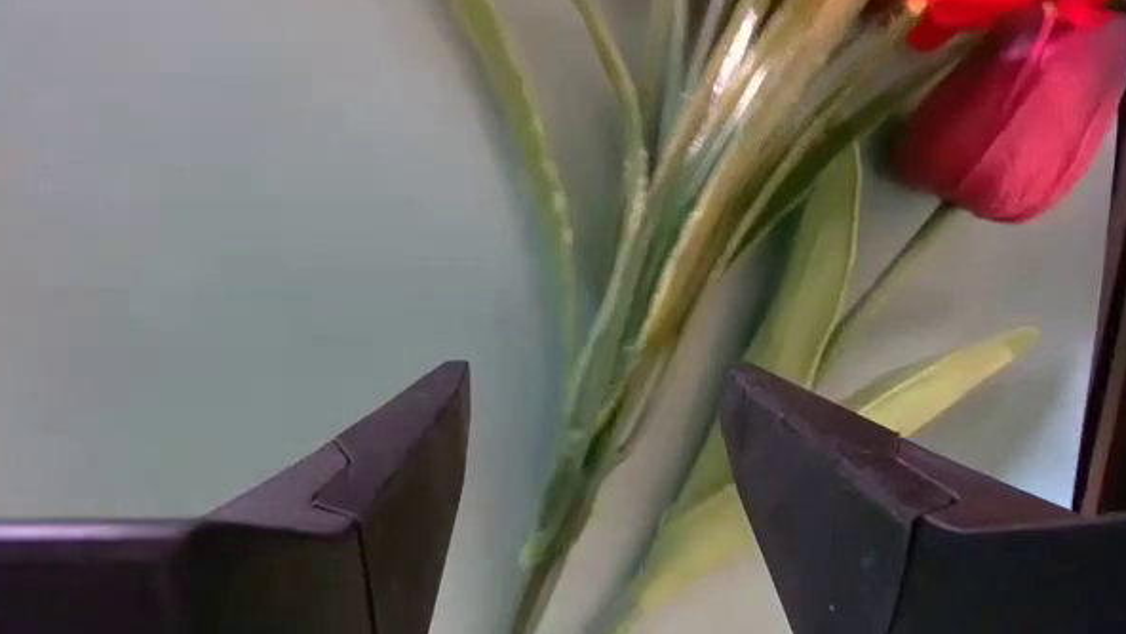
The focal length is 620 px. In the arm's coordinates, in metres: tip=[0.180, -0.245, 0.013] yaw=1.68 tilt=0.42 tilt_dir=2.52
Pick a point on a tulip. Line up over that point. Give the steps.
Tulip: at (1009, 124)
Going straight down, the gripper lands at: (594, 383)
Offset right in the image ≈ 0.085 m
Offset up in the image ≈ 0.052 m
Image right, in the arm's axes = (cos(yaw), sin(yaw)) = (cos(1.68), sin(1.68)) = (-0.109, 0.994)
Image up, in the arm's axes = (-sin(yaw), cos(yaw)) = (-0.994, -0.109)
Move = offset right * image right + offset up * image up = 0.085 * (-0.109, 0.994) + 0.052 * (-0.994, -0.109) = (-0.061, 0.079) m
Goal = tip + move = (0.180, -0.245) + (-0.061, 0.079) = (0.119, -0.166) m
Length of the move = sqrt((-0.061)^2 + 0.079^2) = 0.100 m
Lined up already (within 0.02 m)? 0.100 >= 0.02, so no
